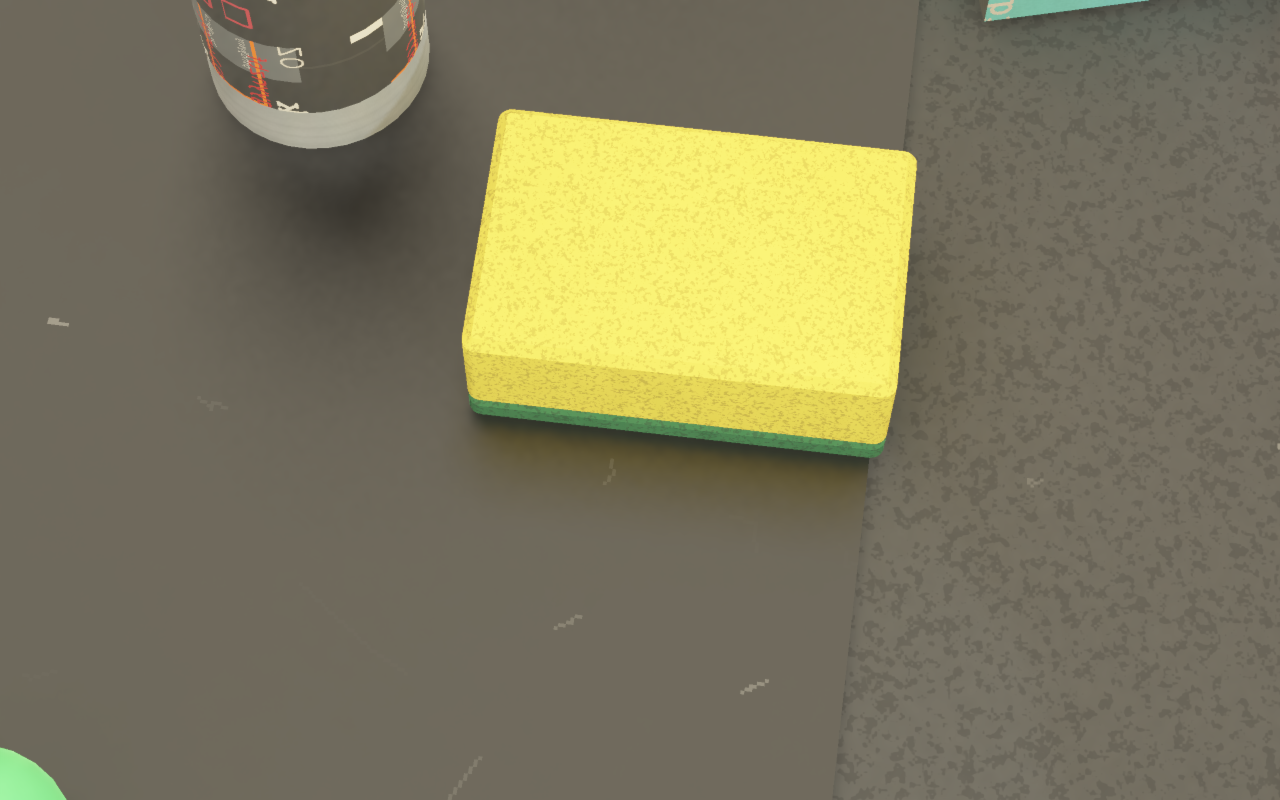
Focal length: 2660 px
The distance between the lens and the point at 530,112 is 0.55 m.
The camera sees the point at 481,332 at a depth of 0.53 m.
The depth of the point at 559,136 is 0.55 m.
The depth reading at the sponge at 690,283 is 0.53 m.
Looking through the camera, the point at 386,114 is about 0.58 m away.
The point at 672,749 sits 0.52 m from the camera.
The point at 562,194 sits 0.54 m from the camera.
